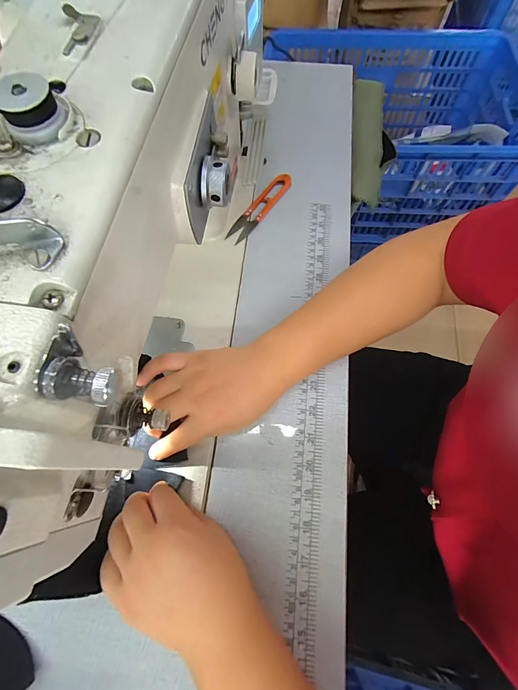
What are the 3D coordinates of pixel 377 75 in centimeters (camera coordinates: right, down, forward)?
(32.9, -74.8, 90.6)

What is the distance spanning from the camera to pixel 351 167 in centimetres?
46.3

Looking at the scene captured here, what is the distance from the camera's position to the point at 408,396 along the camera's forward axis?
0.545 m

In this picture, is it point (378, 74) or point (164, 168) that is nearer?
point (164, 168)

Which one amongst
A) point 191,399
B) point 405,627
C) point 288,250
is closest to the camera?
point 191,399

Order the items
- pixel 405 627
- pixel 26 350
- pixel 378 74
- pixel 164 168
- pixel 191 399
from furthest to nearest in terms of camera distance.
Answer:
pixel 378 74, pixel 405 627, pixel 191 399, pixel 164 168, pixel 26 350

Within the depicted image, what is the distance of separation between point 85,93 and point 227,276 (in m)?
0.237

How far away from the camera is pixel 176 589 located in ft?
0.757

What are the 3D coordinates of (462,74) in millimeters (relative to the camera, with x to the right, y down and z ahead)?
(552, -739, 889)

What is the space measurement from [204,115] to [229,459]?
29.6 cm

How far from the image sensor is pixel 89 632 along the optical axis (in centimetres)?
29.0

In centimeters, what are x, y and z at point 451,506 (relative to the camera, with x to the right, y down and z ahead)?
(17.9, 14.8, 32.7)

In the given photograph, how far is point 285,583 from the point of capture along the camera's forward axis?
11.66 inches

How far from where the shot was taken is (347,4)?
1.128 metres

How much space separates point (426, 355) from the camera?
21.89 inches

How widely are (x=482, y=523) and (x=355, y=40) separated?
1033mm

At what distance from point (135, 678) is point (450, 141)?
1087mm

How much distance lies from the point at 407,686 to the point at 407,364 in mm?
539

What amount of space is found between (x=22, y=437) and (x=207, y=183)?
8.63 inches

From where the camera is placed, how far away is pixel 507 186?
754mm

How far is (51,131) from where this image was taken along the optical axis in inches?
6.26

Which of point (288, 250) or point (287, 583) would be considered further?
point (288, 250)

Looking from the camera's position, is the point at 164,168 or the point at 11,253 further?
the point at 164,168
